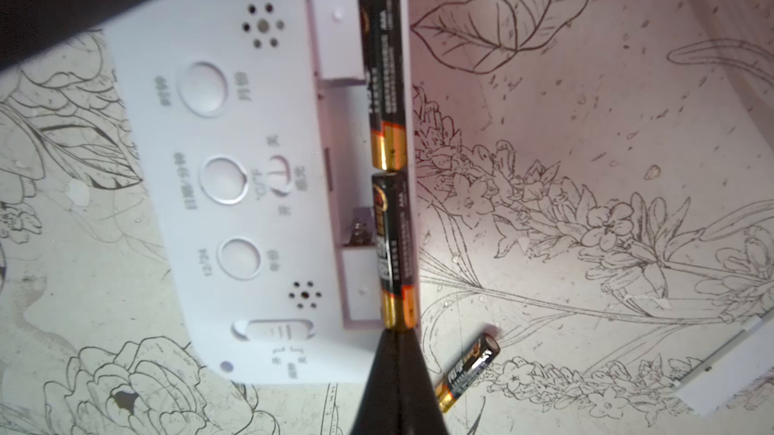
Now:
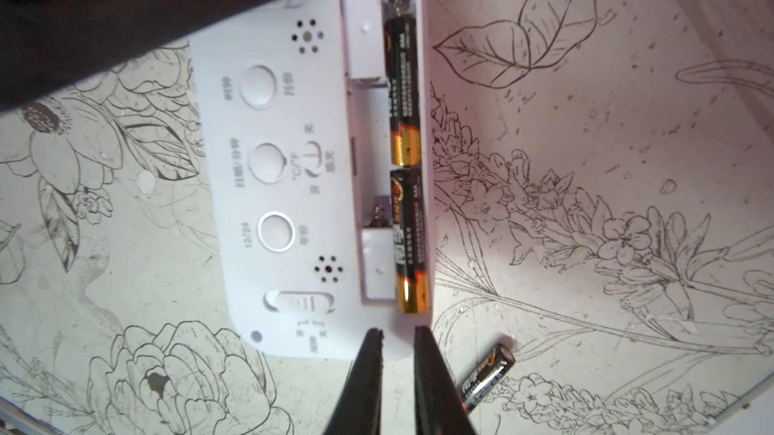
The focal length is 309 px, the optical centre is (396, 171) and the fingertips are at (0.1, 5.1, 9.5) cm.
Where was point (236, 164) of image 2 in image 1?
[184, 183]
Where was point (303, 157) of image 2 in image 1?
[268, 174]
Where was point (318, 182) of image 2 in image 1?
[288, 202]
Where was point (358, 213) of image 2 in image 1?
[337, 233]
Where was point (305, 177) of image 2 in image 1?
[272, 196]
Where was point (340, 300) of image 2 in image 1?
[320, 325]
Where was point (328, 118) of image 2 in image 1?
[296, 127]
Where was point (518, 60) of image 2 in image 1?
[504, 41]
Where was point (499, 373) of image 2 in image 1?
[483, 362]
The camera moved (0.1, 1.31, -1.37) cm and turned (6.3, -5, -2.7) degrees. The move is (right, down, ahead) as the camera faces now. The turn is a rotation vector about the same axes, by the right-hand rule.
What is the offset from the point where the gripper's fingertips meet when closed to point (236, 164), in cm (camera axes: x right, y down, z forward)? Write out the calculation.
Match in image 1: (184, 183)
Lens distortion: small
Without the rotation = (184, 183) rotated by (-6.3, 5, 2.7) degrees = (219, 207)
Parallax in y = 207 - 164 = 43 px
Pixels from centre = 207 - 171 = 36 px
Depth = (focal length × move down - pixels from centre × move ahead) / parallax = (309 × 1.31 - 36 × (-1.37)) / 43 = (404.79 - (-49.32)) / 43 = 454.11 / 43 = 10.6 cm
Right of the camera = (x - centre x) × depth / focal length = (236 - 396) × 10.6 / 309 = -5.5 cm
Down from the camera = (y - centre y) × depth / focal length = (164 - 171) × 10.6 / 309 = -0.2 cm
Offset = (right, down, depth) - fingertips = (-5.5, -0.2, 10.6) - (0.1, 5.1, 9.5) = (-5.6, -5.3, 1.1) cm
Between the fingers? no
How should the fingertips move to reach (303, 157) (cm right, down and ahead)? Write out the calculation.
Match in image 1: (268, 174)
Lens distortion: small
Without the rotation = (268, 174) rotated by (-6.3, 5, 2.7) degrees = (297, 202)
Parallax in y = 202 - 157 = 45 px
Pixels from centre = 202 - 171 = 31 px
Depth = (focal length × move down - pixels from centre × move ahead) / parallax = (309 × 1.31 - 31 × (-1.37)) / 45 = (404.79 - (-42.47)) / 45 = 447.26 / 45 = 9.9 cm
Right of the camera = (x - centre x) × depth / focal length = (303 - 396) × 9.9 / 309 = -3.0 cm
Down from the camera = (y - centre y) × depth / focal length = (157 - 171) × 9.9 / 309 = -0.4 cm
Offset = (right, down, depth) - fingertips = (-3.0, -0.4, 9.9) - (0.1, 5.1, 9.5) = (-3.1, -5.5, 0.4) cm
Between the fingers? no
